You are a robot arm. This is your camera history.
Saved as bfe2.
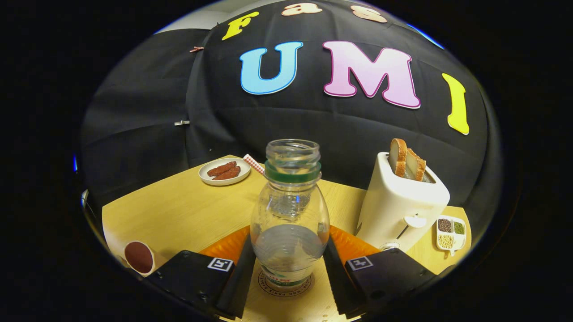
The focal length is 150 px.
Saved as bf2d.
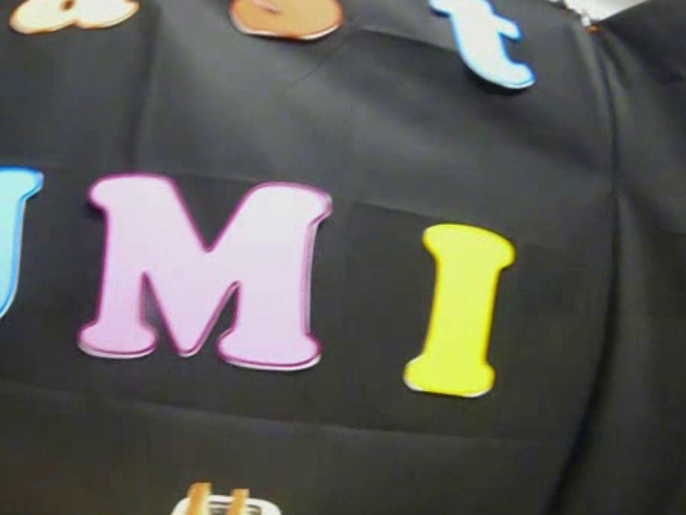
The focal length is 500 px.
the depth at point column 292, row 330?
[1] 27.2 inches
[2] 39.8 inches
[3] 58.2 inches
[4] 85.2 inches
1

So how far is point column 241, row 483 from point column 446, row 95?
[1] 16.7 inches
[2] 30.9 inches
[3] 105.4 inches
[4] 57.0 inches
2

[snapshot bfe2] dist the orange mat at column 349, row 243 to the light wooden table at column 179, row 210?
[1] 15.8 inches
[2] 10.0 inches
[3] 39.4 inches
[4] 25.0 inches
1

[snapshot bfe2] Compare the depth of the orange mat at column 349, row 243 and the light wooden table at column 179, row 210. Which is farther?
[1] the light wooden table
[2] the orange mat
1

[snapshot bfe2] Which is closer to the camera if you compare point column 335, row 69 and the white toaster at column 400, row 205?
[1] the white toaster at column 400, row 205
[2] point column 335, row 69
1

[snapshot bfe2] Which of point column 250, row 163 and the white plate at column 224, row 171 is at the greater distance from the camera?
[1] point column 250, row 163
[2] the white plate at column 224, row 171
2

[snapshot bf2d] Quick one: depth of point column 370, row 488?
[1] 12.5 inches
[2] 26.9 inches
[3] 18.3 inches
2

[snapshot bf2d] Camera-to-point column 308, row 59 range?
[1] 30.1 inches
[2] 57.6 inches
1

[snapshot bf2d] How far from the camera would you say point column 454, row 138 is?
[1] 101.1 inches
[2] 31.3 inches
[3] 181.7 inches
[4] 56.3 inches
2

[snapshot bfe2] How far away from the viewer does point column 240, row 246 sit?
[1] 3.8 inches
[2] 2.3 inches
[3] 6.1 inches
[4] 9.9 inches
1

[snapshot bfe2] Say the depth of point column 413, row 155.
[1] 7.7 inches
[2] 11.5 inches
1

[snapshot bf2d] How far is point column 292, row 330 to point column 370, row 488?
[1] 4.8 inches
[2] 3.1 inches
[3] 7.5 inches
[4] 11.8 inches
4

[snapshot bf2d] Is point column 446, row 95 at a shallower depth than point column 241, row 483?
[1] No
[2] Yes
1

